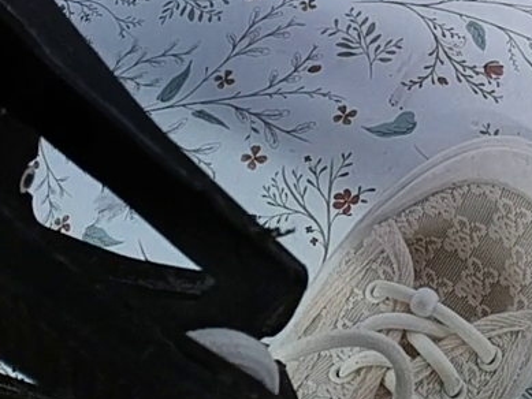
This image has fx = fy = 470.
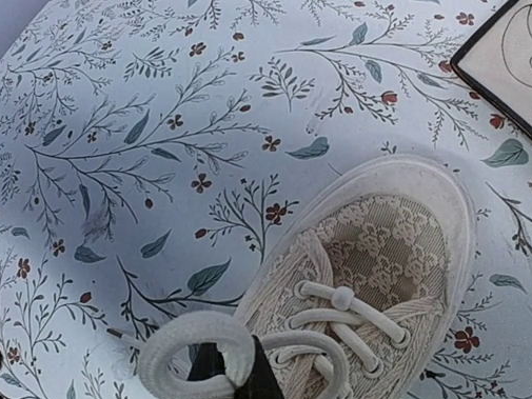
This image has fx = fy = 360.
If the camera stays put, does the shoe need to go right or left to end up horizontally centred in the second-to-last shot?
left
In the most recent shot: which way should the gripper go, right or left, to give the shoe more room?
left
